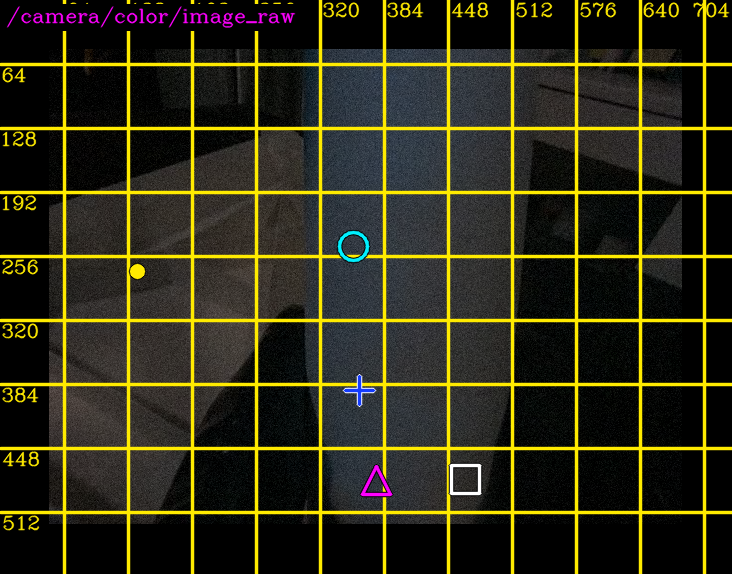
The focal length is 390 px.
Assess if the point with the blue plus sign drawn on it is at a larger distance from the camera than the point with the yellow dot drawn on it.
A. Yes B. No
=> B
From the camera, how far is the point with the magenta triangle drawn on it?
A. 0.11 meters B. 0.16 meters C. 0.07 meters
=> C
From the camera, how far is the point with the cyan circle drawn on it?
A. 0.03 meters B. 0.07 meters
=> B
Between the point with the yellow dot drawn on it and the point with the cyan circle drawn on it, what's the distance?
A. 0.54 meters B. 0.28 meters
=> B
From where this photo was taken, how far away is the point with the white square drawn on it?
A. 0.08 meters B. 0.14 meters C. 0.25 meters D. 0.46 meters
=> A
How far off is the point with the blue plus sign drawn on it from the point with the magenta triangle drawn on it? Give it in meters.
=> 0.02 meters
